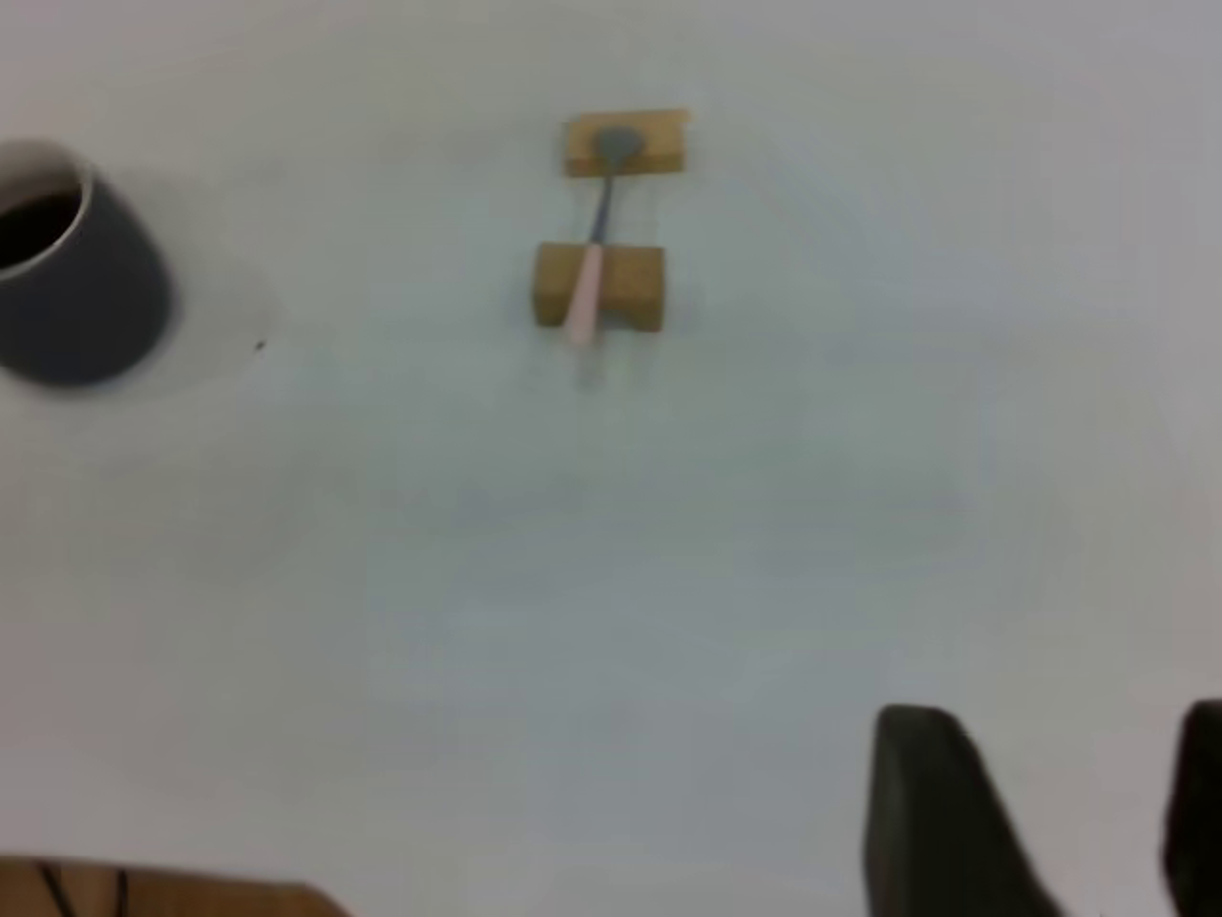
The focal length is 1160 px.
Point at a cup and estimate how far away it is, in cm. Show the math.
Position in the image: (86, 291)
Endpoints: (86, 163), (86, 384)
Size in the image = 384 − 163 = 221 px
Actual size ≈ 10.2 cm
Distance from the camera = focal length × actual size ÷ size in the image = 1160 × 10.2 ÷ 221 = 53.5 cm
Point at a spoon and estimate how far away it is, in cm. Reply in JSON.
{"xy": [617, 144], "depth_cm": 58.1}
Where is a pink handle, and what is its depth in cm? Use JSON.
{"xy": [583, 306], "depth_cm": 51.9}
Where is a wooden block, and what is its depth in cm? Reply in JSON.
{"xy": [634, 272], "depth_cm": 53.1}
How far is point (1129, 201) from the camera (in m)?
0.57
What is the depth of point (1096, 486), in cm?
50.2
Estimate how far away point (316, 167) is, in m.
0.60
